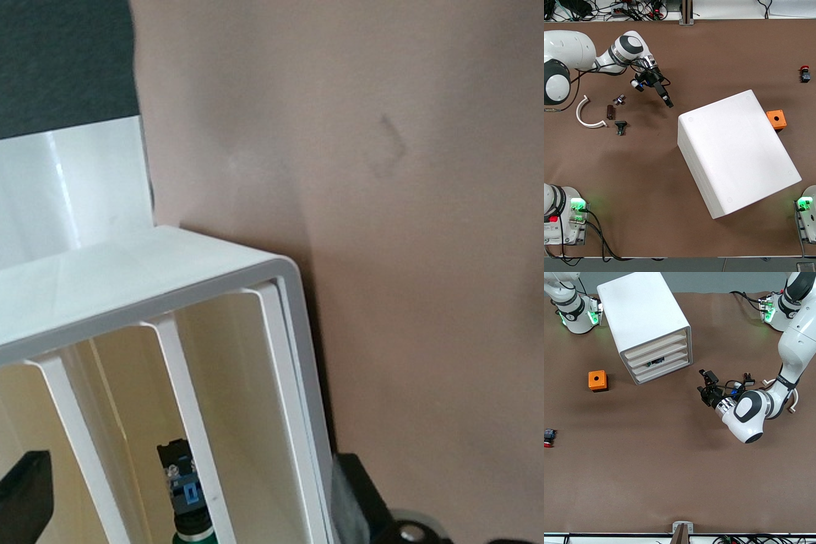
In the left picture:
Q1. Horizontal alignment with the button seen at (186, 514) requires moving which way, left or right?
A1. Pretty sure it's left.

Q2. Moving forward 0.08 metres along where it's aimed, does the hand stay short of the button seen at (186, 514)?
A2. yes

